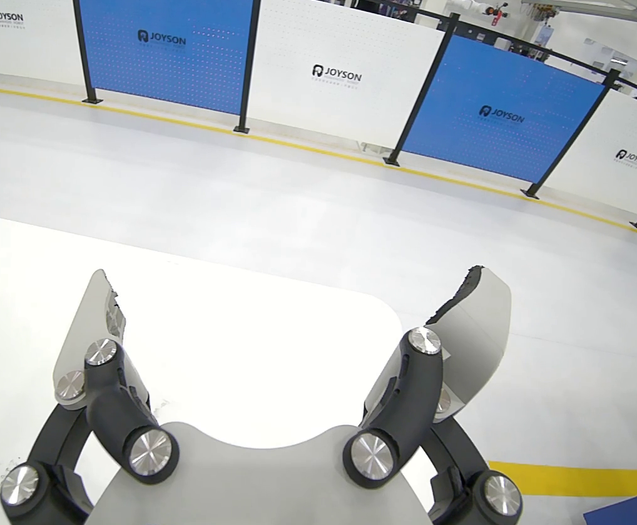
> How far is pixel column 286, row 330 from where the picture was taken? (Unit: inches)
about 16.0in
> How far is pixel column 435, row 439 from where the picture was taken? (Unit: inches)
about 3.5in
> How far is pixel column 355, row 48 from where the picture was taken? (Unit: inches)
about 83.8in
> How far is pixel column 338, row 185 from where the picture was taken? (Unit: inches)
about 86.0in
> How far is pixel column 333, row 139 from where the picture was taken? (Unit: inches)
about 101.1in
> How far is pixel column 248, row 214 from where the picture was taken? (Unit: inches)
about 67.1in
